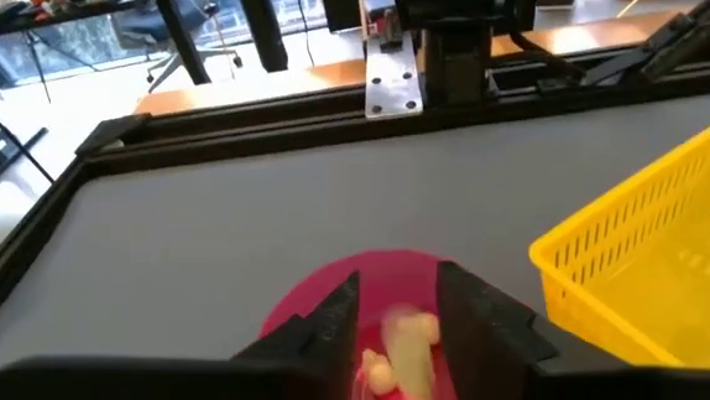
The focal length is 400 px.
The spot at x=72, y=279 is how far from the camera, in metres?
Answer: 0.293 metres
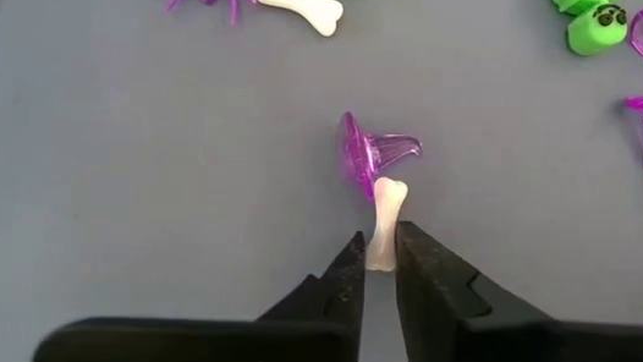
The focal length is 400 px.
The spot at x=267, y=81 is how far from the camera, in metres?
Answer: 0.110 metres
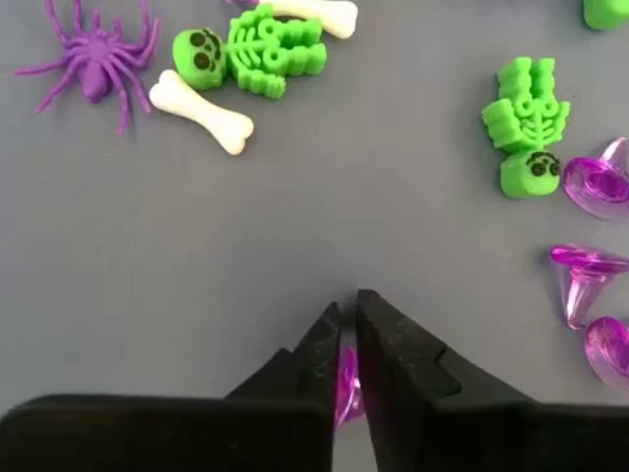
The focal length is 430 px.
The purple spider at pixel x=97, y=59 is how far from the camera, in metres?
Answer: 0.095 metres
